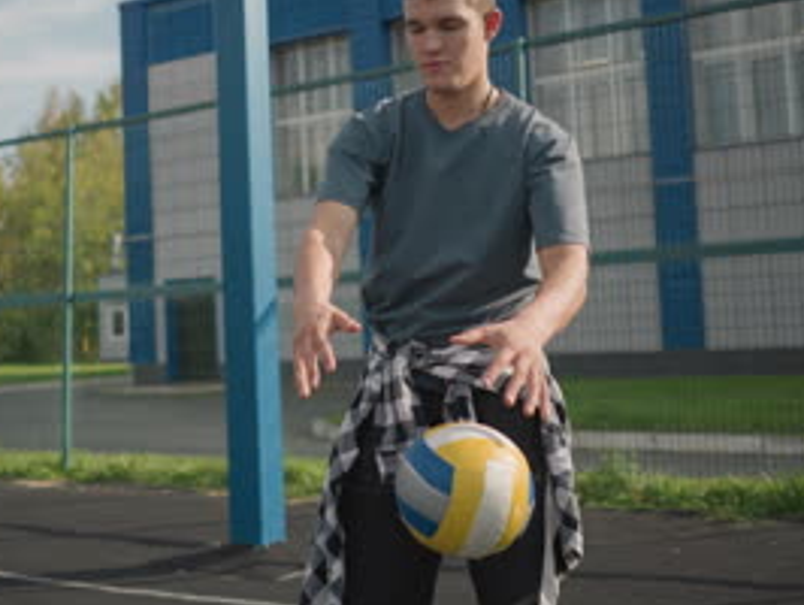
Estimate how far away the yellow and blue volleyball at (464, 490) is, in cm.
215.2
